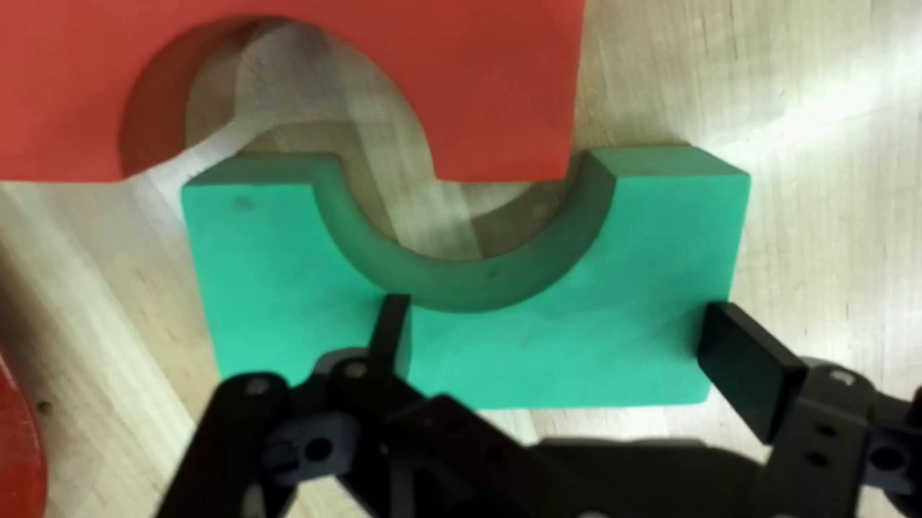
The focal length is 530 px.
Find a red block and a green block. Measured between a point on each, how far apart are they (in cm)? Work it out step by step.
Red block: at (101, 56), depth ≈ 12.6 cm
Green block: at (558, 324), depth ≈ 16.0 cm
Difference across the image ≈ 13.4 cm
Depth difference = 16.0 − 12.6 = 3.4 cm
Total distance = √(difference across the image² + depth difference²) = √(13.4² + 3.4²) = 13.8 cm
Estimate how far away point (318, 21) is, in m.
0.123
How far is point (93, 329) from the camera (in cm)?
19.8
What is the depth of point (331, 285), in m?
0.153
